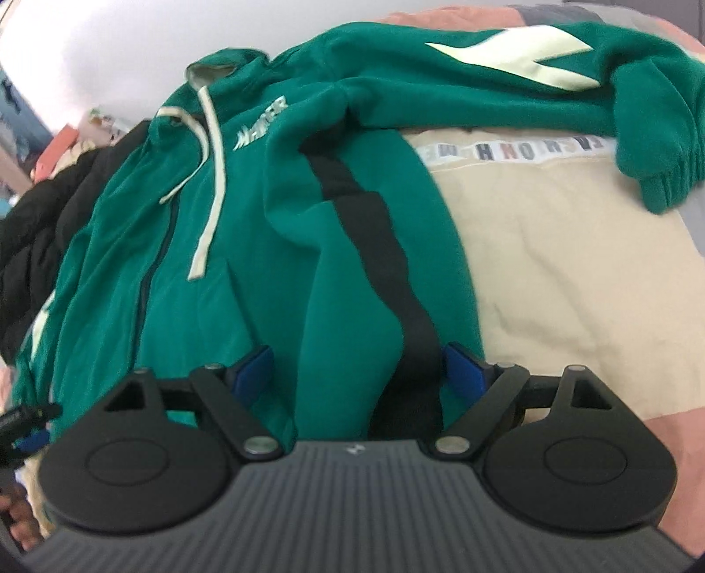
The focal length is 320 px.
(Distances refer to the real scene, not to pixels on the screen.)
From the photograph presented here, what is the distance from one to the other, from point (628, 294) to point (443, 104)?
19.6cm

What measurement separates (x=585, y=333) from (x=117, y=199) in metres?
0.453

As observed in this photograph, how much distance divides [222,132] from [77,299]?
25.6 centimetres

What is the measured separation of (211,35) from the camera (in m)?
1.114

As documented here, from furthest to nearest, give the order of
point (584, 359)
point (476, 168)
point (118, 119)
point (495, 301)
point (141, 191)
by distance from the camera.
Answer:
point (118, 119) → point (141, 191) → point (476, 168) → point (495, 301) → point (584, 359)

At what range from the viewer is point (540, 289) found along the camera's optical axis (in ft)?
0.542

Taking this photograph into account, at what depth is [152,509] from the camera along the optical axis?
3.5 centimetres

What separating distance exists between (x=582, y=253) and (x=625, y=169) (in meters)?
0.079

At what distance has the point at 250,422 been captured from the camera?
0.065 meters

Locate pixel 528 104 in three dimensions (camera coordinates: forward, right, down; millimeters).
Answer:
(211, 136, -134)

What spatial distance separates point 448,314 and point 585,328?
0.266ft

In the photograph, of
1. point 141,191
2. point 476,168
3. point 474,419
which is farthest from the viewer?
point 141,191

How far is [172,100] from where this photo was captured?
1.202 feet

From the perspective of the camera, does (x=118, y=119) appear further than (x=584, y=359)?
Yes

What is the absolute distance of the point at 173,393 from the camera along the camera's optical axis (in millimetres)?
77

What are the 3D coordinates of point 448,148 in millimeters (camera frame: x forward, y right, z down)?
(240, 71, -99)

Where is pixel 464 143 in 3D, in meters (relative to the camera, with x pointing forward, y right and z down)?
(0.238, 0.085, -0.103)

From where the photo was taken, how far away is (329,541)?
3.6 cm

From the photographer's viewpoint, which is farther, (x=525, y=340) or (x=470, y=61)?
(x=470, y=61)

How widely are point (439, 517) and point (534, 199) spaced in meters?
0.203

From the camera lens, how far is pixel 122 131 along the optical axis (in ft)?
4.401

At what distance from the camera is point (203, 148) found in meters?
0.358

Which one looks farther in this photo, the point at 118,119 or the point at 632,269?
the point at 118,119
